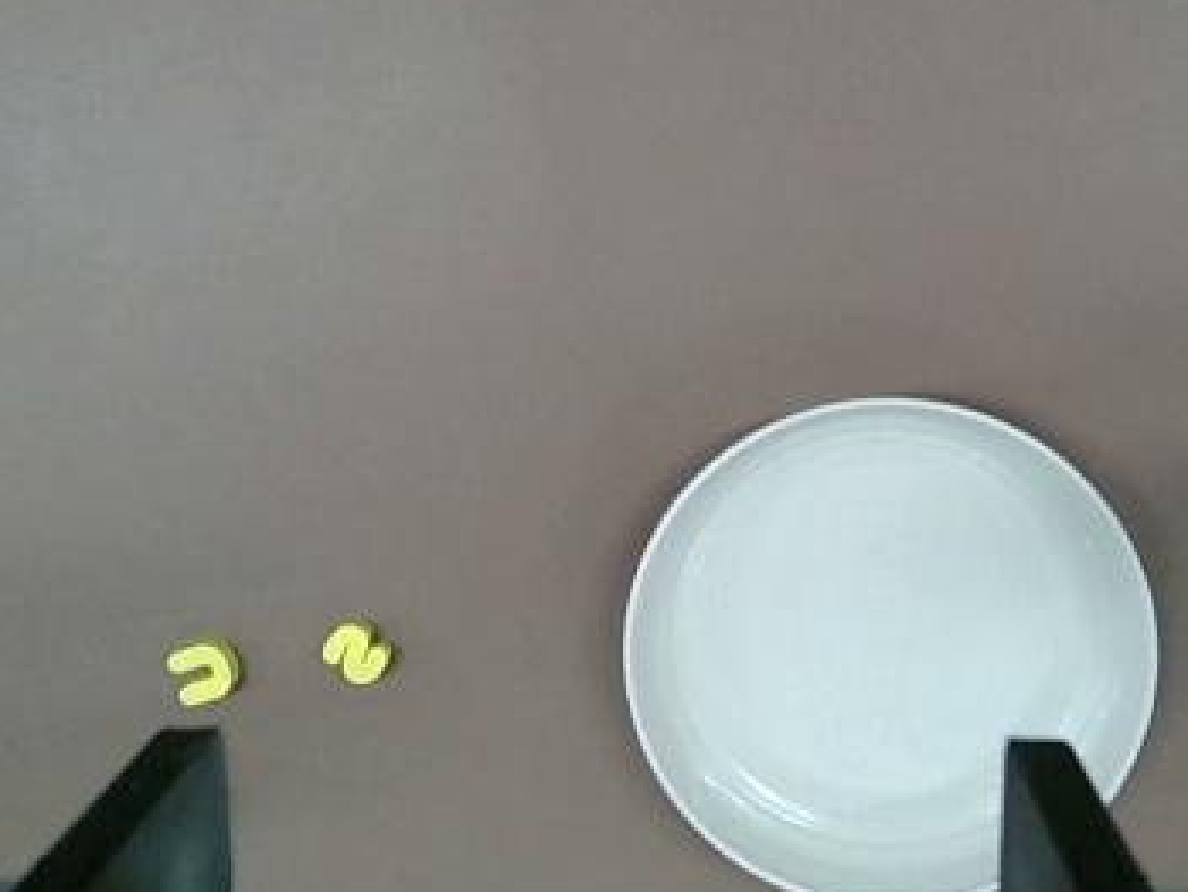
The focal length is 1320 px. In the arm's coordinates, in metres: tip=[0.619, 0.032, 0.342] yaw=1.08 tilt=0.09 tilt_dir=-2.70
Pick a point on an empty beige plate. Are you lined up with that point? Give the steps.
Empty beige plate: at (886, 651)
Going straight down, the gripper lands at: (742, 387)
Error right in the image ≈ 0.054 m
Error up in the image ≈ -0.104 m
Image right, in the arm's axes = (cos(yaw), sin(yaw)) = (cos(1.08), sin(1.08)) = (0.471, 0.882)
Image up, in the arm's axes = (-sin(yaw), cos(yaw)) = (-0.882, 0.471)
Move = error right × image right + error up × image up = 0.054 × (0.471, 0.882) + (-0.104) × (-0.882, 0.471) = (0.117, -0.001) m
Target = tip + move = (0.619, 0.032) + (0.117, -0.001) = (0.736, 0.031) m
Length of the move = √(0.117² + (-0.001)²) = 0.117 m
Lined up (within 0.02 m)? 0.117 ≥ 0.02, so no
